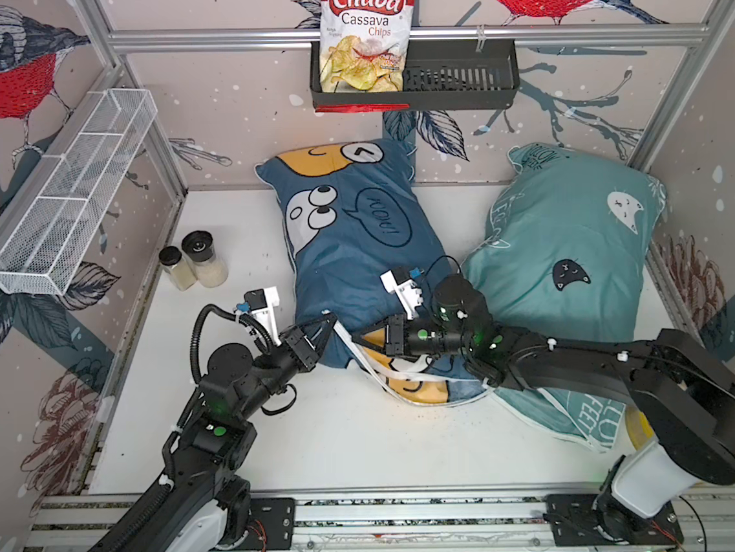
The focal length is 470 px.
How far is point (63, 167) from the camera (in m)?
0.78
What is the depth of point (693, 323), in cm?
102.3
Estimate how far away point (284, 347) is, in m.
0.70
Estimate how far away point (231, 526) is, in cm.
66.0
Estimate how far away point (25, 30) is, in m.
0.76
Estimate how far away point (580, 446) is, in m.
0.80
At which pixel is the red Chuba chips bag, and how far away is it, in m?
(366, 6), 0.843 m
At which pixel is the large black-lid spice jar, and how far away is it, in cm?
(198, 244), 97.1 cm
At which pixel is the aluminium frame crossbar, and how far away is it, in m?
(572, 39), 0.943 m
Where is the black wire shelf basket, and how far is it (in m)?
(442, 79), 1.083 m
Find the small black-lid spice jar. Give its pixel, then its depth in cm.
(170, 257), 98.4 cm
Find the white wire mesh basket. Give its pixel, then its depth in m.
(77, 184), 0.812 m
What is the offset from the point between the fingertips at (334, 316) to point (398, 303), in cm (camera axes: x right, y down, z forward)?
10.4, -2.5, -2.4
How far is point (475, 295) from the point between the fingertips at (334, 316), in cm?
24.5
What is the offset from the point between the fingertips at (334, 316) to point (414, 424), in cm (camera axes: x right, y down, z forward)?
13.7, 20.9, 7.9
